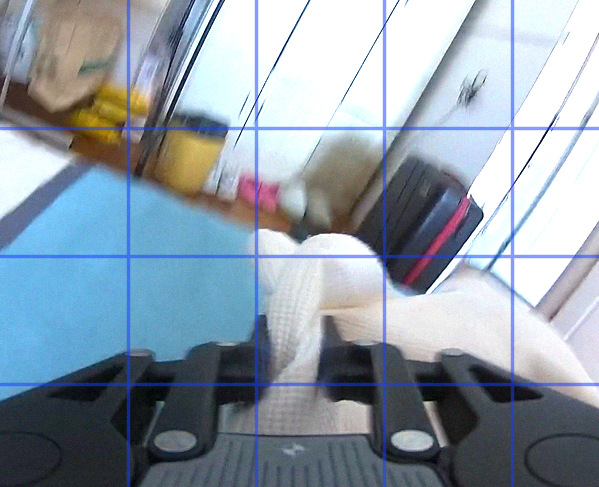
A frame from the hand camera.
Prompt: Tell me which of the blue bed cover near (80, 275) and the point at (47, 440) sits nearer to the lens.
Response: the point at (47, 440)

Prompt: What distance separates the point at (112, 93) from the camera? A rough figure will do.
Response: 1405 mm

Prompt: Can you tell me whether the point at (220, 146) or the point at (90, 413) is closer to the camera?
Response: the point at (90, 413)

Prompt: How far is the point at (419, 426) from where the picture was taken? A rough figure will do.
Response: 67 mm

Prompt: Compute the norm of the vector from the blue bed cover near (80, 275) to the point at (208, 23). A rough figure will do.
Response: 1383 mm

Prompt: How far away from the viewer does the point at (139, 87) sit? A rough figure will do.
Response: 1508 mm

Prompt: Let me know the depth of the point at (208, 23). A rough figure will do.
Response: 1368 mm

